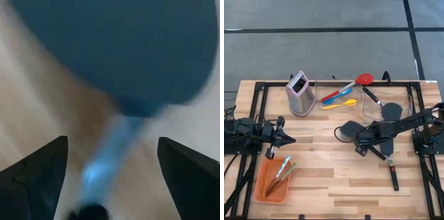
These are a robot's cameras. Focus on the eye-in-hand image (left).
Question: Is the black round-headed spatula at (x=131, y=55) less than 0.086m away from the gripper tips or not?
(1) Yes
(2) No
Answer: 1

